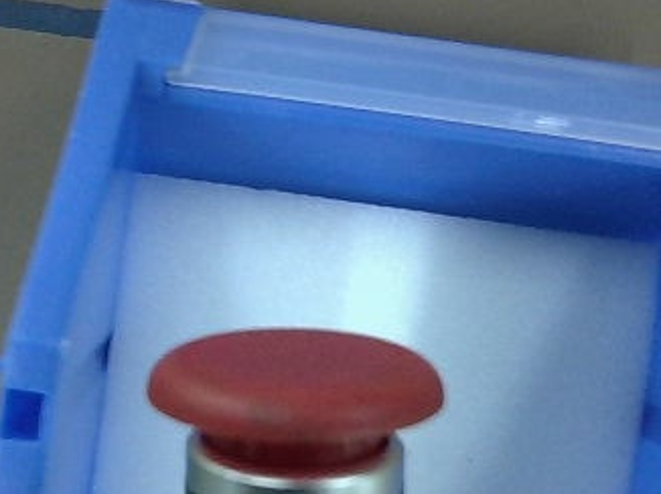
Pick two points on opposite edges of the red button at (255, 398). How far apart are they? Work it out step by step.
Actual size: about 4.5 cm
Edge pixels: (151, 398), (443, 398)
Size in the image = 443 - 151 = 292 px
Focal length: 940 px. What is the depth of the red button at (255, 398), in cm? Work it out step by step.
Distance = focal length * actual size / size in the image = 940 * 4.5 / 292 = 14.5 cm
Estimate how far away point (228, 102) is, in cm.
26.1
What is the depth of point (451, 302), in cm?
30.7
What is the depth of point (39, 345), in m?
0.20
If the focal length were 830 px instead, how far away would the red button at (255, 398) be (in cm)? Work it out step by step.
Distance = focal length * actual size / size in the image = 830 * 4.5 / 292 = 12.8 cm
